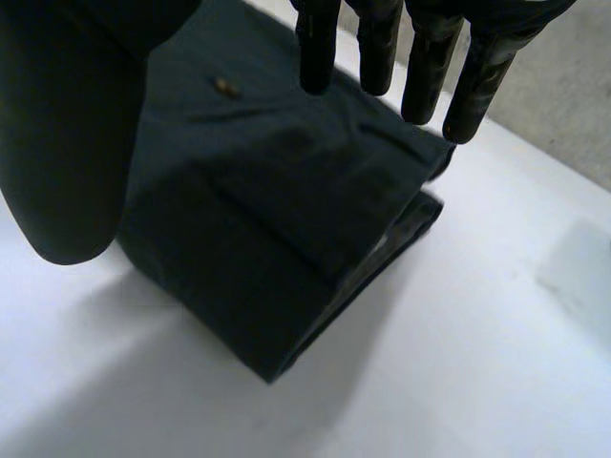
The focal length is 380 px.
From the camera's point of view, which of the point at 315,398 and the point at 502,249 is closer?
the point at 315,398

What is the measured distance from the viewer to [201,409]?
116 millimetres

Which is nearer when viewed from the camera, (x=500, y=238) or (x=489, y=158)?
(x=500, y=238)

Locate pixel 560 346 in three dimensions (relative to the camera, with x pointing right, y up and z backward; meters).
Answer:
(0.146, -0.068, -0.210)

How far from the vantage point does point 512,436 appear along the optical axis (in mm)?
154

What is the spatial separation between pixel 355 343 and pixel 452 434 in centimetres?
4.9

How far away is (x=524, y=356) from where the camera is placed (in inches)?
7.58

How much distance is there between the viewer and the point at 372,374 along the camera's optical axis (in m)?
0.150

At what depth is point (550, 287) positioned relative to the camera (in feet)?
0.831

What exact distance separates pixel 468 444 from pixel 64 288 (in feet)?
0.520

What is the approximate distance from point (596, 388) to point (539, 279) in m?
0.078

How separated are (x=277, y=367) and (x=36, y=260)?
93 millimetres

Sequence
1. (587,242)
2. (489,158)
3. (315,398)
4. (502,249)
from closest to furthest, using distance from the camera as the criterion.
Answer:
(315,398), (502,249), (587,242), (489,158)

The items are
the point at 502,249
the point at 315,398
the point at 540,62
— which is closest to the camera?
the point at 315,398

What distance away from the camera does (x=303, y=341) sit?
0.148 meters

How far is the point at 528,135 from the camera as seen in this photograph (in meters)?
0.560

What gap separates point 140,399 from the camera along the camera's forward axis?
0.366 ft

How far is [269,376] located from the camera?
0.132 metres

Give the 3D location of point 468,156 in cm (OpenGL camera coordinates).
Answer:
(17.3, 7.3, -39.0)

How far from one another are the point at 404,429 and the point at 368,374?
0.023 meters

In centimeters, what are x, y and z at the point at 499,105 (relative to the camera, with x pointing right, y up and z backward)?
(29.9, 18.3, -56.5)

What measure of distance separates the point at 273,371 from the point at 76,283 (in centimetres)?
7.5

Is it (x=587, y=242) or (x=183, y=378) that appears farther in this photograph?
(x=587, y=242)
